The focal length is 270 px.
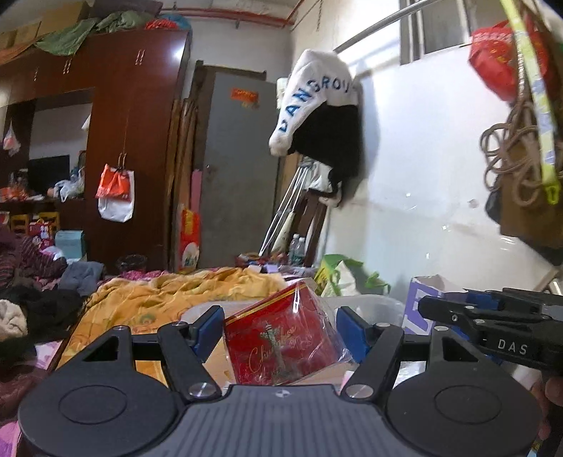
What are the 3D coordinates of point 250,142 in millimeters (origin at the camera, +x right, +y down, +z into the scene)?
(-299, -860, 2528)

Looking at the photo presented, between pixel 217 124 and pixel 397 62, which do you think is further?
pixel 217 124

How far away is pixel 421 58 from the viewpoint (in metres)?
0.839

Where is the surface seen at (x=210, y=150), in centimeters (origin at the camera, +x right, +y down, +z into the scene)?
(-67.9, -76.1, 242.2)

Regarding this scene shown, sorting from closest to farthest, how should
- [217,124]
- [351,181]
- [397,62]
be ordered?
[397,62] → [351,181] → [217,124]

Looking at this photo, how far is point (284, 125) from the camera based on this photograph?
3.614 ft

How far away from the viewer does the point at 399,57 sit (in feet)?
3.147

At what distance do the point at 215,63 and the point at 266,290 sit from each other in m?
2.510

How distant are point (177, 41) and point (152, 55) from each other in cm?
24.7

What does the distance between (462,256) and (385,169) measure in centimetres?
55.4

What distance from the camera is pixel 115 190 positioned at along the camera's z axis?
1.863m

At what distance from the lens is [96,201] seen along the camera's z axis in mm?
1881

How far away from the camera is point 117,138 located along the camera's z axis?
72.50 inches

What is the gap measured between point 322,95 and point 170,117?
1434 millimetres

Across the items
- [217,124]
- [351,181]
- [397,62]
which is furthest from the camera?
[217,124]

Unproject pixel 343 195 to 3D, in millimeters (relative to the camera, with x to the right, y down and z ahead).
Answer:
(343, -185, 1457)

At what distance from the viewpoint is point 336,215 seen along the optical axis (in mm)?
1513

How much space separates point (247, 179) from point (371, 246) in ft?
5.593

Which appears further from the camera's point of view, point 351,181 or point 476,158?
point 351,181

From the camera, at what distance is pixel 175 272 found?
7.699 ft

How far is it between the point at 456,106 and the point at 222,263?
2419 millimetres

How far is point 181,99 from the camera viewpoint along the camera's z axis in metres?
2.254

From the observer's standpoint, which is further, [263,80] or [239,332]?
[263,80]
